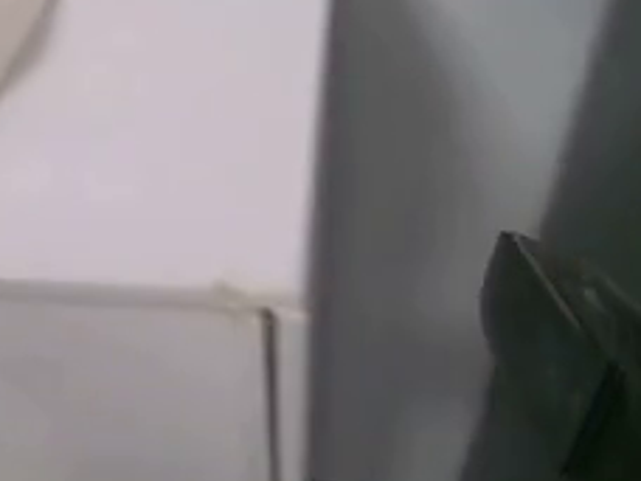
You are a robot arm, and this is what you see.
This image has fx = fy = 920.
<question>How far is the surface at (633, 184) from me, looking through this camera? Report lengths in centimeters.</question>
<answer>54.8 cm</answer>
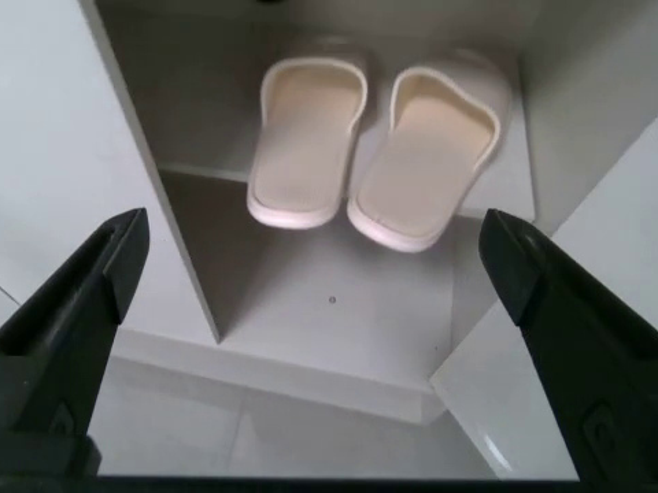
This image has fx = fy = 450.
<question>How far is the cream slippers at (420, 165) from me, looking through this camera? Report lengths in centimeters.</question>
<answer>35.8 cm</answer>
